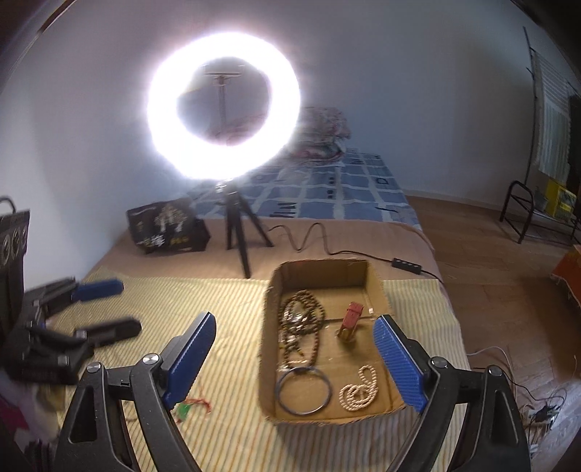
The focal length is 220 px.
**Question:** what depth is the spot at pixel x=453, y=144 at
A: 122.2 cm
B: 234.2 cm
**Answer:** A: 122.2 cm

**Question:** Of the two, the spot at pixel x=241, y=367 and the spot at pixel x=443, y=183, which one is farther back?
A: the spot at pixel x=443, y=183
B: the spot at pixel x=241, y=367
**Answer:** A: the spot at pixel x=443, y=183

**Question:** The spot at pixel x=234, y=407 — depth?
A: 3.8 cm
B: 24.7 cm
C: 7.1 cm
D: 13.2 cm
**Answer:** B: 24.7 cm

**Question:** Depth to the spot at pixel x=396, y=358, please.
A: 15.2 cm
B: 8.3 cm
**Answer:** B: 8.3 cm

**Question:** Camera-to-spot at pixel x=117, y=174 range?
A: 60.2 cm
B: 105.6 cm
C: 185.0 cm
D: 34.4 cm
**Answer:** A: 60.2 cm

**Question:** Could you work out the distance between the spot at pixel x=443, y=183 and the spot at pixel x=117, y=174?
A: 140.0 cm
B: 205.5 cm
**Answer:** B: 205.5 cm

